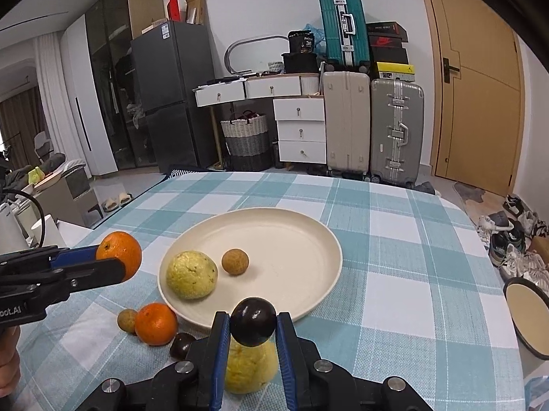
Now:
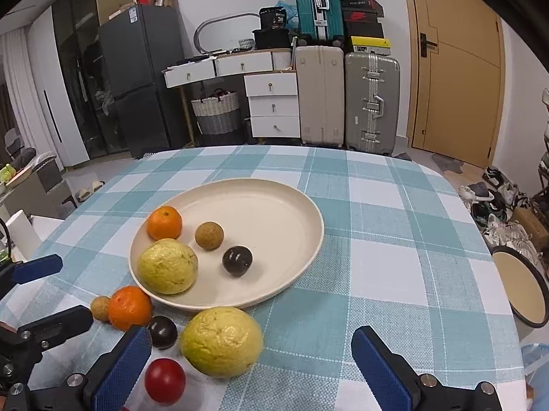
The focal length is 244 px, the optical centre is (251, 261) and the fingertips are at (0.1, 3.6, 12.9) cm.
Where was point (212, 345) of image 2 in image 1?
[232, 363]
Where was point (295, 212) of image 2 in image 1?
[316, 244]
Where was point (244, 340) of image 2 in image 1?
[261, 360]
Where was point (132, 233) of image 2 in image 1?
[161, 252]
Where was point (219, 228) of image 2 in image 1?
[245, 255]
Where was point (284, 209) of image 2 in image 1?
[306, 240]
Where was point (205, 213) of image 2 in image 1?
[232, 240]
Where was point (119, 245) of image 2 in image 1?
[147, 262]
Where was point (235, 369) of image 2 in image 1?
[251, 387]
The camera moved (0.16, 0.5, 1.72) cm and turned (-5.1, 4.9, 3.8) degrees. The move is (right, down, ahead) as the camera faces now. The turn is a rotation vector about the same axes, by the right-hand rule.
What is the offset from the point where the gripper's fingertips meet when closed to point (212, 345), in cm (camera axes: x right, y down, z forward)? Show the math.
In image 1: (232, 363)
Lens distortion: small
With the camera's turn undone = (232, 363) rotated by (5.1, -4.9, -3.8) degrees = (218, 341)
Shift in x = 218 - 212 = 6 px, too small to triangulate
Estimated depth ~ 13.5 cm
Right of the camera ~ -2.3 cm
Down from the camera ~ 4.9 cm
Offset = (right, down, depth) - fingertips = (-2.3, 4.9, 13.5) - (0.1, 3.6, 12.9) = (-2.4, 1.3, 0.6) cm
Between the fingers? maybe
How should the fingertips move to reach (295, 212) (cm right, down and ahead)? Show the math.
In image 1: (316, 244)
Lens distortion: small
With the camera's turn undone = (316, 244) rotated by (5.1, -4.9, -3.8) degrees = (293, 219)
Shift in y = 219 - 212 = 7 px, too small to triangulate
Estimated depth ~ 27.5 cm
Right of the camera ~ 5.1 cm
Down from the camera ~ -5.6 cm
Offset = (right, down, depth) - fingertips = (5.1, -5.6, 27.5) - (0.1, 3.6, 12.9) = (5.0, -9.2, 14.6) cm
Between the fingers? no
